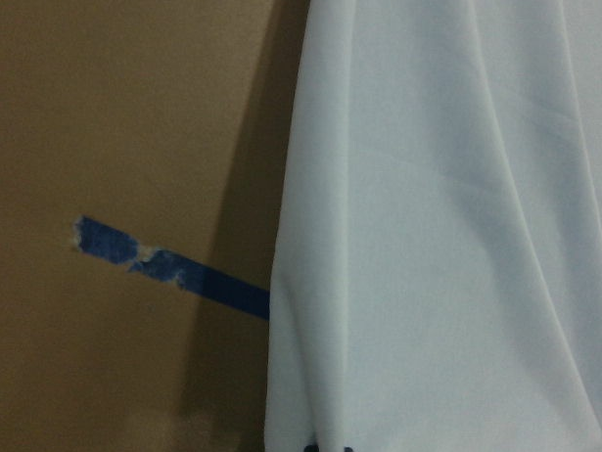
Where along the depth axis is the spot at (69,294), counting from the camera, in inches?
5.2in
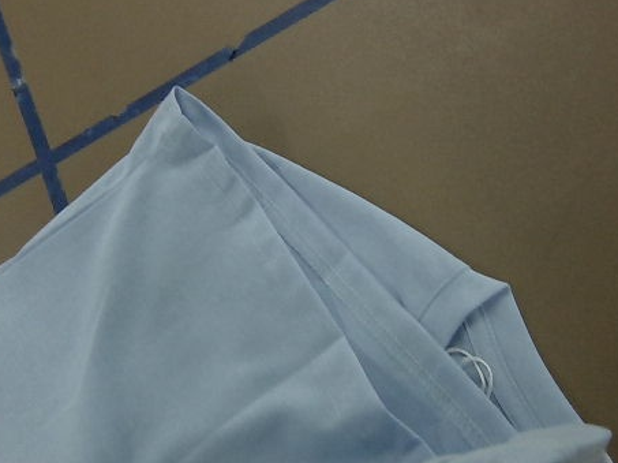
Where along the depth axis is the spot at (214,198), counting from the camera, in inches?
13.0in
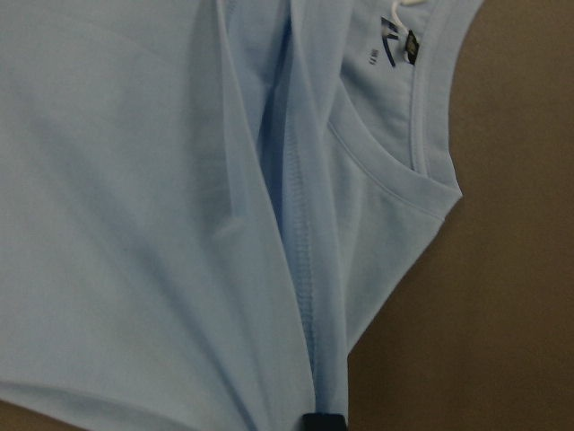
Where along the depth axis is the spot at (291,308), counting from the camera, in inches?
6.9in
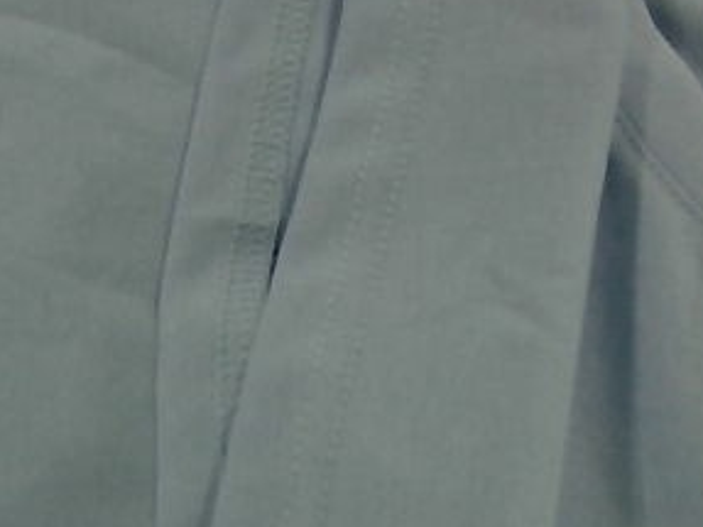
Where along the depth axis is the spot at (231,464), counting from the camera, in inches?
8.0in
